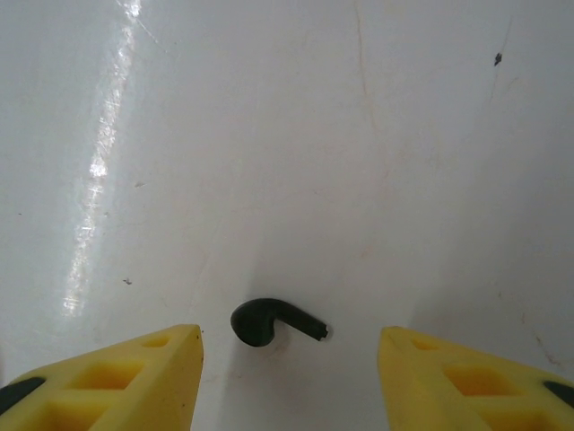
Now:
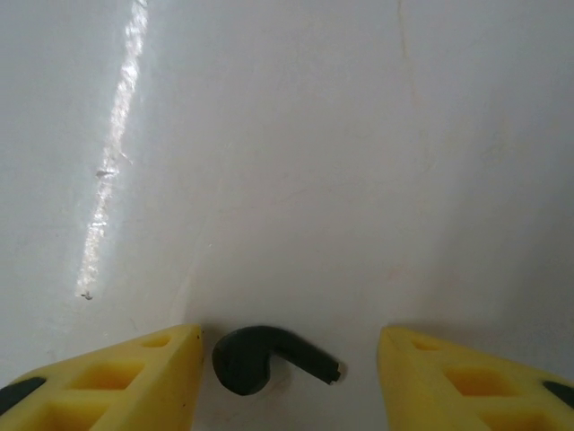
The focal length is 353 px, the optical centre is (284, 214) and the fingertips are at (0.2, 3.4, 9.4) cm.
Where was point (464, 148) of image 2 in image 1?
[411, 159]
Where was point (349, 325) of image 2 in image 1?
[333, 293]
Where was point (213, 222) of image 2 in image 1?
[227, 219]
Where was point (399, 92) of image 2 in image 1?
[363, 120]
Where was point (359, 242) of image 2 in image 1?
[338, 231]
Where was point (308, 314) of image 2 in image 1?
[302, 287]
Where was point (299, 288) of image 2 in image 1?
[295, 267]
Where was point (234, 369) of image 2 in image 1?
[246, 333]
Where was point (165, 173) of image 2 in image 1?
[187, 183]
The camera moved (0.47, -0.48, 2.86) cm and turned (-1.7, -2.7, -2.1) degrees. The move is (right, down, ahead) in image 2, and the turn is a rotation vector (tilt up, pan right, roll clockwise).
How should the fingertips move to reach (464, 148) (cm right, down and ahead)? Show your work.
Same point in image 1: (411, 159)
Lens distortion: small
Without the rotation = (411, 159) rotated by (1.7, 2.7, 2.1) degrees = (433, 152)
Disparity in x = 433 − 464 = -31 px
Pixels from centre = 433 − 284 = 149 px
Depth = (focal length × move right − pixels from centre × move ahead) / disparity = (353 × 0.47 − 149 × 2.86) / (-31) = (165.91 − 426.14) / (-31) = -260.23 / (-31) = 8.4 cm
Right of the camera = (x − centre x) × depth / focal length = (464 − 284) × 8.4 / 353 = 4.3 cm
Down from the camera = (y − centre y) × depth / focal length = (148 − 214) × 8.4 / 353 = -1.6 cm
Offset = (right, down, depth) − fingertips = (4.3, -1.6, 8.4) − (0.2, 3.4, 9.4) = (4.1, -5.0, -1.0) cm
Would the fingertips close on that exact spot? no
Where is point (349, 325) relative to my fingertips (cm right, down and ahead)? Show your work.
Same point in image 1: (333, 293)
Lens distortion: small
Without the rotation = (333, 293) rotated by (1.7, 2.7, 2.1) degrees = (347, 285)
Disparity in y = 285 − 325 = -40 px
Pixels from centre = 285 − 214 = 71 px
Depth = (focal length × move down − pixels from centre × move ahead) / disparity = (353 × (-0.48) − 71 × 2.86) / (-40) = (-169.44 − 203.06) / (-40) = -372.5 / (-40) = 9.3 cm
Right of the camera = (x − centre x) × depth / focal length = (349 − 284) × 9.3 / 353 = 1.7 cm
Down from the camera = (y − centre y) × depth / focal length = (325 − 214) × 9.3 / 353 = 2.9 cm
Offset = (right, down, depth) − fingertips = (1.7, 2.9, 9.3) − (0.2, 3.4, 9.4) = (1.5, -0.5, -0.1) cm
Would the fingertips close on that exact spot? yes
